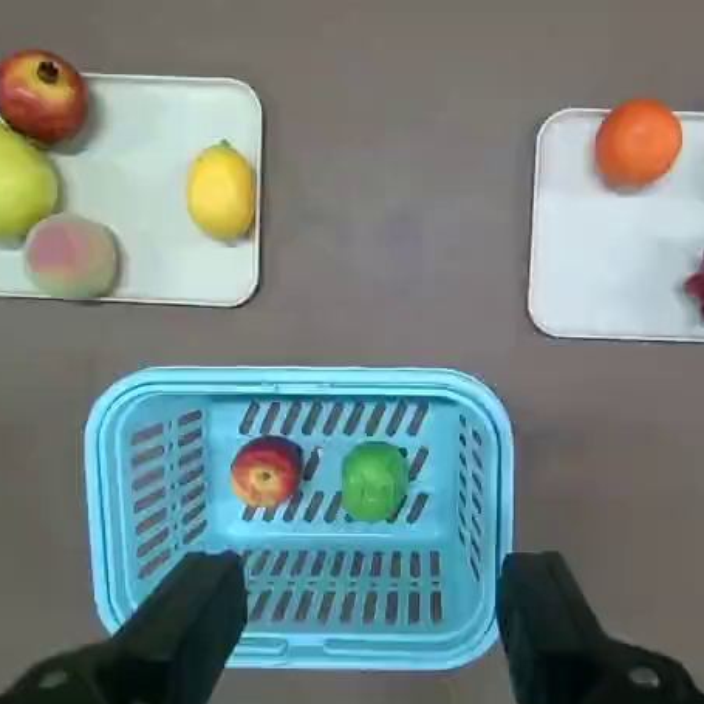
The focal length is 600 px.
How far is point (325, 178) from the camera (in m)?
0.592
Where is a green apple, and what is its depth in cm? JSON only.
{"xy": [373, 477], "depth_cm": 55.5}
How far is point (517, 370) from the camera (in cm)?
60.9
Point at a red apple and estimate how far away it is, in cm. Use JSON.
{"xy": [266, 471], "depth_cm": 56.6}
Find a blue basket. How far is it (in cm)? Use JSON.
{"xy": [299, 644], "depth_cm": 47.3}
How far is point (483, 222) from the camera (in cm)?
59.3
